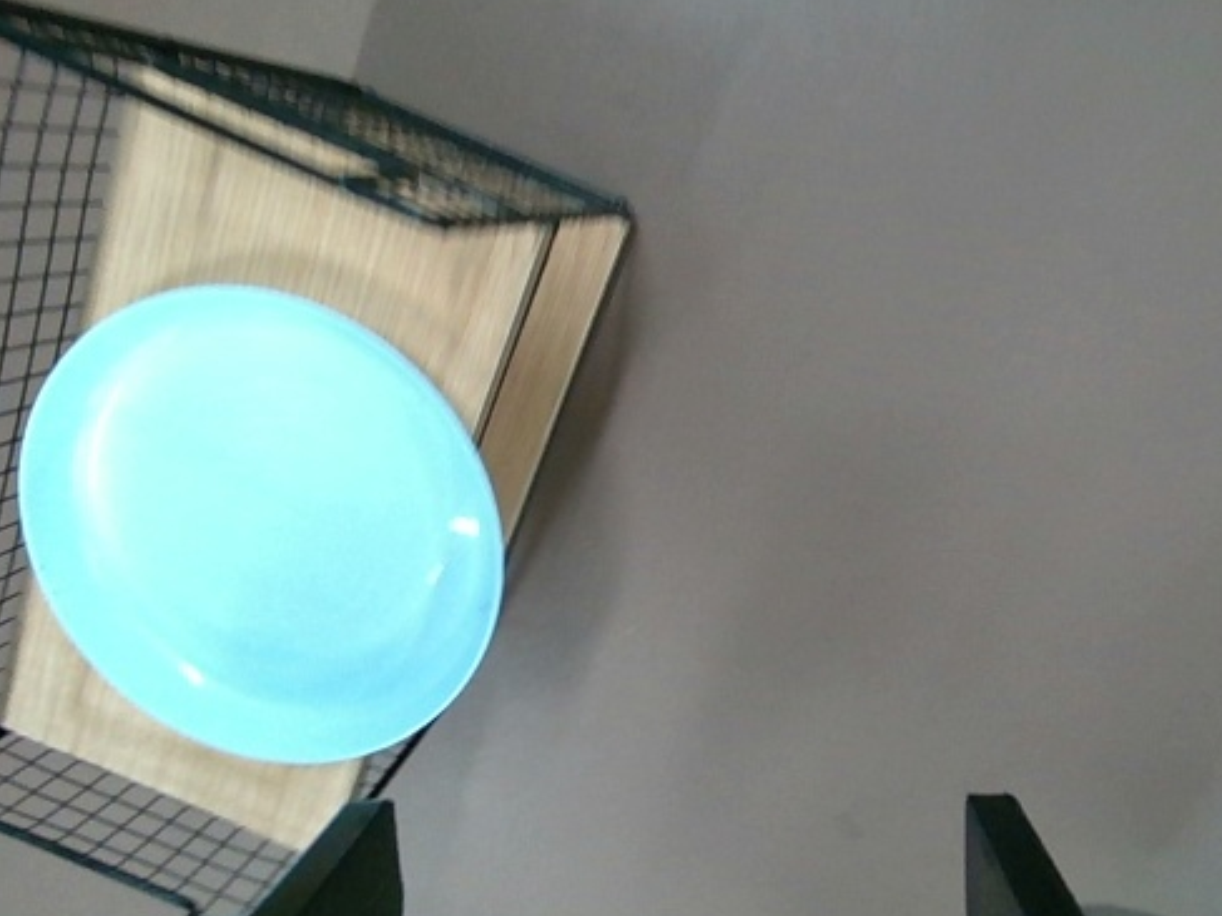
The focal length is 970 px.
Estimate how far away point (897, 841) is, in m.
0.572
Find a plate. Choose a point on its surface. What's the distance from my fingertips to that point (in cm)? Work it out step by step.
Where the fingertips would meet: pixel (682, 814), depth ≈ 16.4 cm
Plate: pixel (264, 520), depth ≈ 36.4 cm
Ahead = object depth - fingertip depth = 36.4 - 16.4 = 20.0 cm
Right of the fingertips ≈ -17.1 cm
Down from the fingertips ≈ -3.7 cm
Total distance = √(ahead² + right² + down²) = √(20.0² + (-17.1)² + (-3.7)²) = 26.6 cm
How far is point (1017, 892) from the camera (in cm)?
11.9
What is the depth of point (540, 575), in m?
0.544
